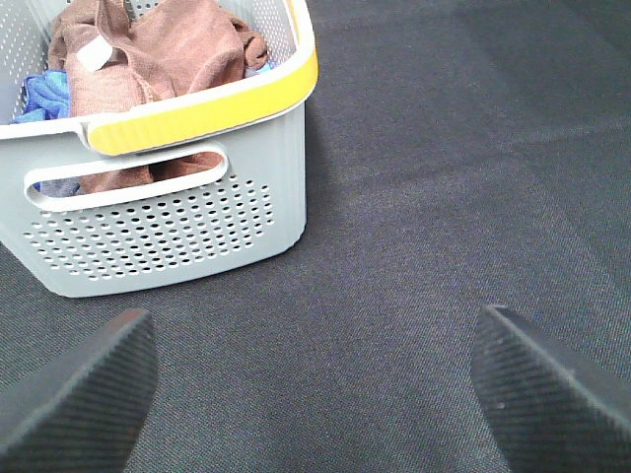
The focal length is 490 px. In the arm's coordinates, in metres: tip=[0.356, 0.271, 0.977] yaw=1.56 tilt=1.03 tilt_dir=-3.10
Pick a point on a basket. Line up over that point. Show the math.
Basket: pixel (197, 226)
Spot straight below the gripper: below the image
Gap right in the image ≈ -0.097 m
Gap up in the image ≈ 0.169 m
Image right, in the arm's axes = (cos(yaw), sin(yaw)) = (cos(1.56), sin(1.56)) = (0.011, 1.000)
Image up, in the arm's axes = (-sin(yaw), cos(yaw)) = (-1.000, 0.011)
Move = gap right × image right + gap up × image up = -0.097 × (0.011, 1.000) + 0.169 × (-1.000, 0.011) = (-0.170, -0.095) m
New position = tip + move = (0.356, 0.271) + (-0.170, -0.095) = (0.186, 0.176) m
Length of the move = √((-0.170)² + (-0.095)²) = 0.195 m
Lined up to begin with (within 0.02 m)? 0.195 ≥ 0.02, so no
